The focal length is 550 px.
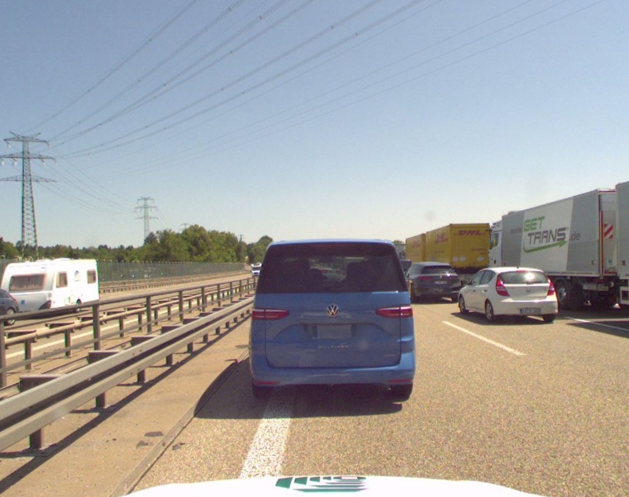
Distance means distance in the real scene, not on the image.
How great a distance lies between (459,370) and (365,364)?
9.27 feet

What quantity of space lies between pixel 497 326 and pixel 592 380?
6.66m

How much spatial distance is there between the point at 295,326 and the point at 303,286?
1.40 feet

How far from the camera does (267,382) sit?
18.7 ft

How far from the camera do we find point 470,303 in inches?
655

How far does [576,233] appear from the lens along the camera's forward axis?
682 inches

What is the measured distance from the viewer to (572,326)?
533 inches

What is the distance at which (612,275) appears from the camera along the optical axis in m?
16.7

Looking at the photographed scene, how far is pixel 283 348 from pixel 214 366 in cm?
275

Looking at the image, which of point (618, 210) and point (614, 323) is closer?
point (614, 323)

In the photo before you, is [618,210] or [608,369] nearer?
[608,369]

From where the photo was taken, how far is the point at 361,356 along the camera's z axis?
5883mm

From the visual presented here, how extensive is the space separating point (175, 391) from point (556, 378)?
495 centimetres

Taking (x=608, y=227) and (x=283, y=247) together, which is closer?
(x=283, y=247)

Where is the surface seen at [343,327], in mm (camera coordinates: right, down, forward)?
(322, 854, 5963)

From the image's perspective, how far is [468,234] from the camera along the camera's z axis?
34419mm

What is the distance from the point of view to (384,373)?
19.1 feet

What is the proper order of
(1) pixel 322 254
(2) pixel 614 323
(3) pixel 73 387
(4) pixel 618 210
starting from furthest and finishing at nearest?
(4) pixel 618 210, (2) pixel 614 323, (1) pixel 322 254, (3) pixel 73 387

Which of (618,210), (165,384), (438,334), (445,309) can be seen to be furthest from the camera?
(445,309)

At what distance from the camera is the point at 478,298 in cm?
1567

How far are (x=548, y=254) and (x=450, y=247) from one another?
15.0m

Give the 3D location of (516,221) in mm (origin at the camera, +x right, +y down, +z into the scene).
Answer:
(8195, -1040, 22493)

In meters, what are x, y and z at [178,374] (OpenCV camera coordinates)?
(-1.91, 1.74, 7.71)
